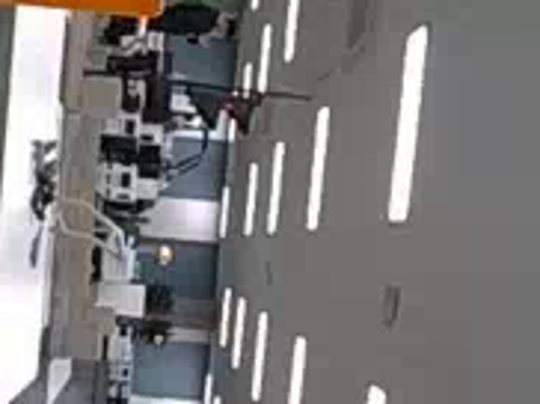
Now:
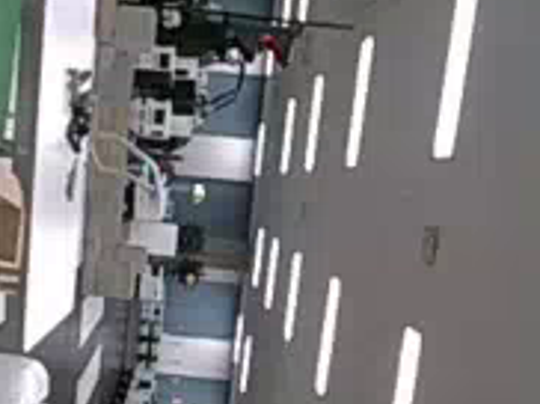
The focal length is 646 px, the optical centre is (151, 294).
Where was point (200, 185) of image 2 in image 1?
[166, 246]
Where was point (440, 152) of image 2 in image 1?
[395, 216]
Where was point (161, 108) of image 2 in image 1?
[127, 172]
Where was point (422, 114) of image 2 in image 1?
[377, 179]
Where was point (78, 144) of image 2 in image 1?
[42, 211]
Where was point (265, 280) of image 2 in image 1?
[232, 340]
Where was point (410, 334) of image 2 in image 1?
[375, 392]
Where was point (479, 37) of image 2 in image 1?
[426, 108]
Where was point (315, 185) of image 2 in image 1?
[279, 246]
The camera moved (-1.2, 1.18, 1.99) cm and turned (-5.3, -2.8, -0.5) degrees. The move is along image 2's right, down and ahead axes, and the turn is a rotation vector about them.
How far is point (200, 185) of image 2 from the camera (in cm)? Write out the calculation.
Same point in image 1: (166, 246)
Lens distortion: small
With the camera's turn undone = (166, 246) rotated by (5.3, 2.8, 0.5) degrees = (199, 185)
Parallax in x = 199 − 200 = -1 px, too small to triangulate
Depth by eye ≈ 1095.2 cm
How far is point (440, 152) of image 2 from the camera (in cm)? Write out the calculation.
Same point in image 1: (395, 216)
Lens distortion: small
With the camera's turn undone = (395, 216) rotated by (5.3, 2.8, 0.5) degrees = (437, 155)
Parallax in x = 437 − 440 = -3 px, too small to triangulate
Depth by eye ≈ 416.4 cm
